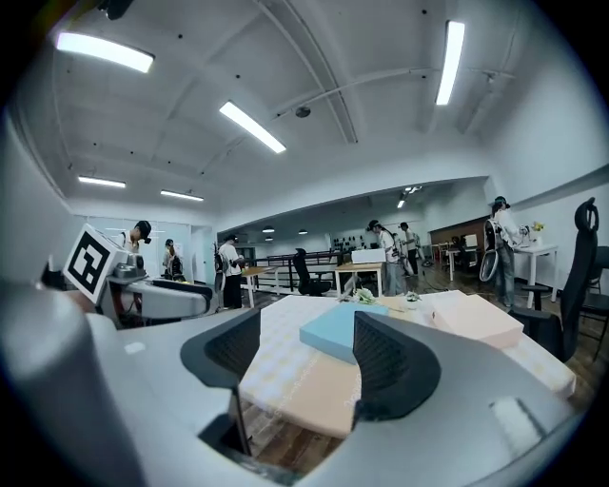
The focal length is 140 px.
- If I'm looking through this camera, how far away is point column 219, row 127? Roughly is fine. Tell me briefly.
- The scene depth at point column 219, row 127 is 7 feet.
